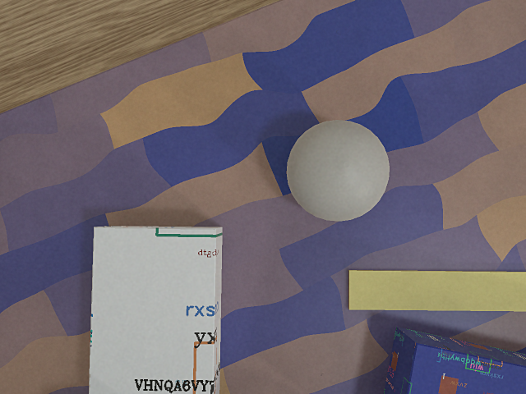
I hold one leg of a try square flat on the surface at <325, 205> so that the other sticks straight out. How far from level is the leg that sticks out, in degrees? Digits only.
39

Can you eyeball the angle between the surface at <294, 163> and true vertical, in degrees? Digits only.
26

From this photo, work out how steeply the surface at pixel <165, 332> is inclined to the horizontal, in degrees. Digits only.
0

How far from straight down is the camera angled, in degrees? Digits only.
3

